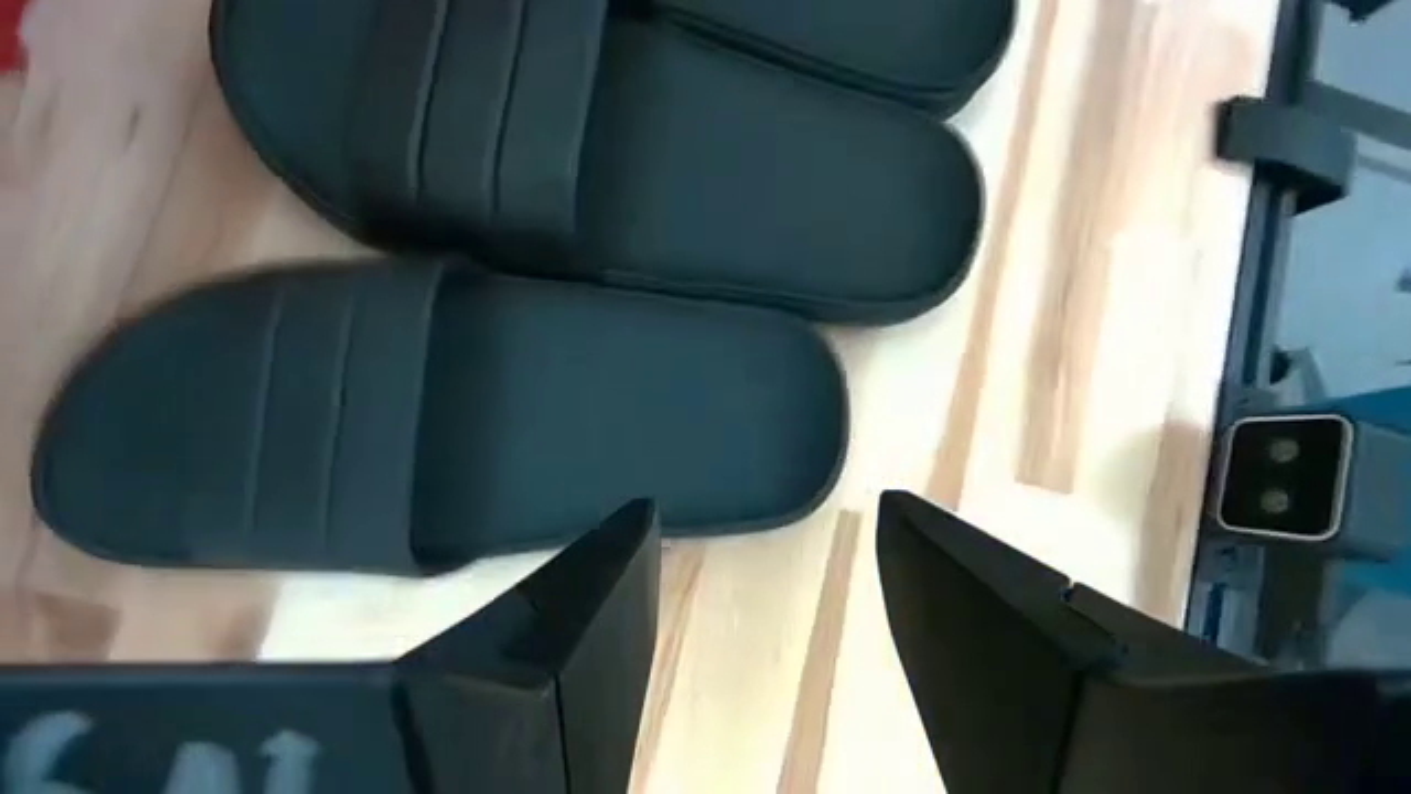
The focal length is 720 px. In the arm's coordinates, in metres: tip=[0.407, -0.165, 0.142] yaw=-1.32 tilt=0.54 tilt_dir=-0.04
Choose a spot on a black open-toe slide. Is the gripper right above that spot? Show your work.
Black open-toe slide: at (393, 415)
Going straight down, the gripper lands at: (678, 528)
Gap right in the image ≈ -0.082 m
Gap up in the image ≈ 0.030 m
Image right, in the arm's axes = (cos(yaw), sin(yaw)) = (cos(-1.32), sin(-1.32)) = (0.248, -0.969)
Image up, in the arm's axes = (-sin(yaw), cos(yaw)) = (0.969, 0.248)
Move = gap right · image right + gap up · image up = -0.082 · (0.248, -0.969) + 0.030 · (0.969, 0.248) = (0.009, 0.087) m
Goal = tip + move = (0.407, -0.165) + (0.009, 0.087) = (0.416, -0.078) m
Distance to move = √(0.009² + 0.087²) = 0.087 m
Lined up (within 0.02 m)? 0.087 ≥ 0.02, so no
